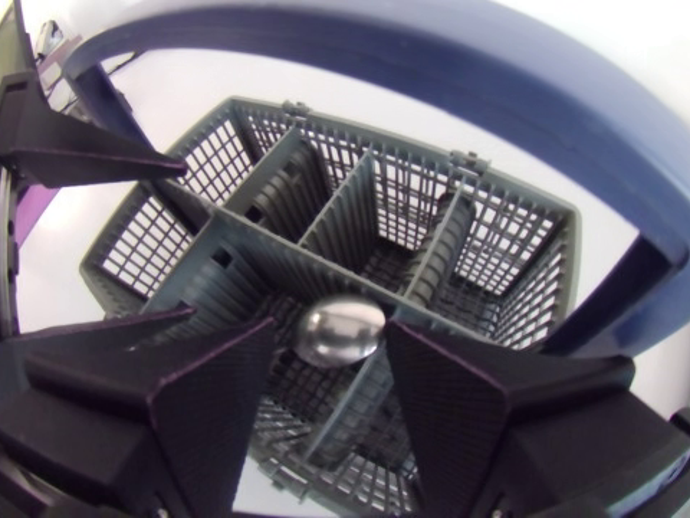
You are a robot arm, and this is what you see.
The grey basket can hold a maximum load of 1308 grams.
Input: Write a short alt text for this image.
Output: Black gripper fingers around a shiny metal utensil above a divided grey basket with a blue handle.
Input: is the spot at x=138, y=58 nearer to camera compared to the basket at pixel x=465, y=229
Write 1 for yes and 0 for no.
Output: 0
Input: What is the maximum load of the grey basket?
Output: The grey basket's maximum load is 1308 grams.
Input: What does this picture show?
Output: It shows a close view from a gripper whose dark fingers are on either side of a shiny, rounded metal utensil over a grey plastic basket with compartments and a blue handle, on a white surface.
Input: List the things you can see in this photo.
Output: Grey basket, blue handle, shiny metal utensil, black gripper fingers, white surface
Input: If I'm looking through this camera, how far away is the spoon at pixel x=337, y=331?
Output: 4.6 inches
